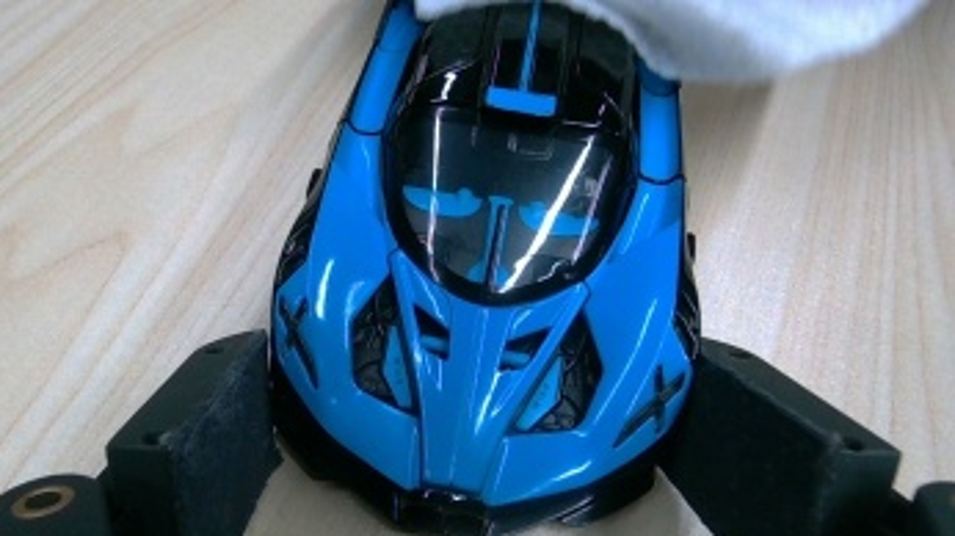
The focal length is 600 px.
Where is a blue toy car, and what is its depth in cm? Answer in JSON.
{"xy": [484, 297], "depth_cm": 8.4}
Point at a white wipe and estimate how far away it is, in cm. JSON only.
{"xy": [705, 40], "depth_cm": 9.7}
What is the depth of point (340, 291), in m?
0.084
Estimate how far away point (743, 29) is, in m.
0.104
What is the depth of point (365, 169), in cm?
9.1
